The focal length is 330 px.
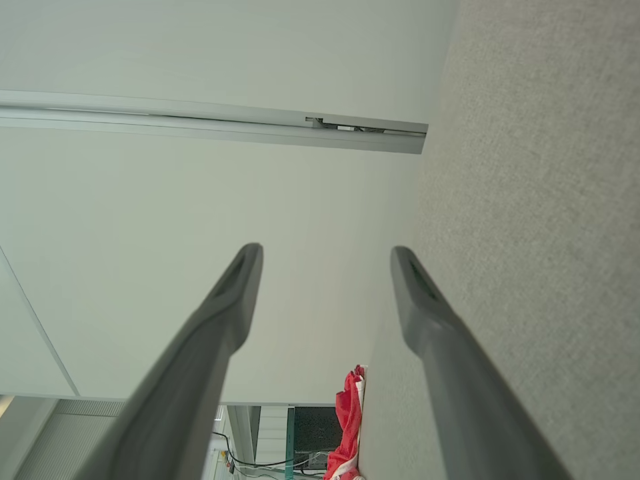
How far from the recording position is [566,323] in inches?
5.96

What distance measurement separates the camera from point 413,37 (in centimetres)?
57.1

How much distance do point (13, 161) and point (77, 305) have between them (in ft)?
1.43

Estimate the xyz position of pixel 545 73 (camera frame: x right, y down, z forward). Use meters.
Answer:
(0.125, -0.093, 0.172)

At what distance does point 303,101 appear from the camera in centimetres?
63.5

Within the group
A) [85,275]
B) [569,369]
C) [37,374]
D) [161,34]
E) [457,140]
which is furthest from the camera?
[37,374]

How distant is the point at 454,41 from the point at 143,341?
112.8 cm

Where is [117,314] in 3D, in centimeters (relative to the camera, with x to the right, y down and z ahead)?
(-59.4, 21.8, 96.7)

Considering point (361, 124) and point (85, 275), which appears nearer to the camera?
point (361, 124)

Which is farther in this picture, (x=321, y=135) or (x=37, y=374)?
(x=37, y=374)

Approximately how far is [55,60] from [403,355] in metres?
0.77

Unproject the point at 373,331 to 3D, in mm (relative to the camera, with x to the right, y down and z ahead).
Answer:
(168, 284, 1020)

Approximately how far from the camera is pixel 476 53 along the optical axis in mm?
257

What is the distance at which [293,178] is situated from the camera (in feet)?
2.38

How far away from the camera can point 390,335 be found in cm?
44.1

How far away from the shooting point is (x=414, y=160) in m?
0.70

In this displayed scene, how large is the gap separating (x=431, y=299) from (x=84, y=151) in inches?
32.52

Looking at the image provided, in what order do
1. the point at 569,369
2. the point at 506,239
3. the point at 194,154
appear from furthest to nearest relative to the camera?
the point at 194,154, the point at 506,239, the point at 569,369

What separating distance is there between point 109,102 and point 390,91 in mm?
550

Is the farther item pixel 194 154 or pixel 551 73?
pixel 194 154

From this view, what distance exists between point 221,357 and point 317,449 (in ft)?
7.55

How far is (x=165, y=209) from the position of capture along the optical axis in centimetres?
76.8

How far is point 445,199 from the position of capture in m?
0.29
